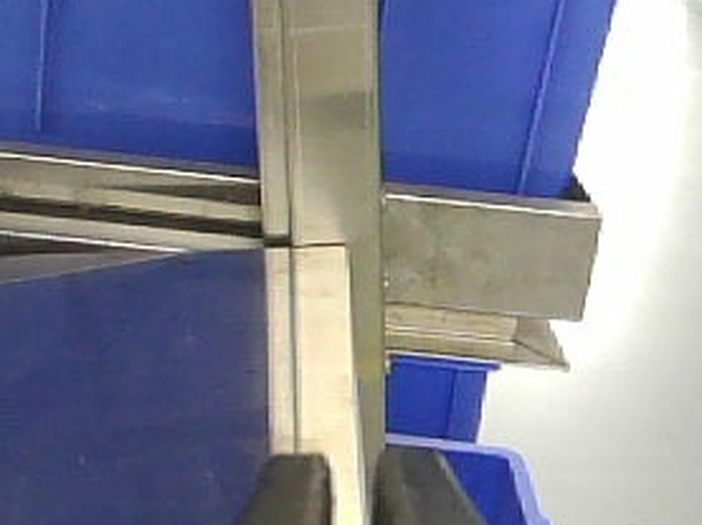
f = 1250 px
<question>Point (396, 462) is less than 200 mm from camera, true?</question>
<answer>Yep.</answer>
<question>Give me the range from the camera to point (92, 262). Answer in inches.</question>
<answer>26.0 in.</answer>
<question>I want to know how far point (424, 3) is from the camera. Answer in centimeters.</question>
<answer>71.9 cm.</answer>
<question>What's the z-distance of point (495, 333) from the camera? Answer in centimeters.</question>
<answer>77.3 cm.</answer>
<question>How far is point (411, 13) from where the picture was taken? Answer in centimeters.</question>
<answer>72.1 cm.</answer>
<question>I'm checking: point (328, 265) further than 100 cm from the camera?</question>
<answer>Nope.</answer>
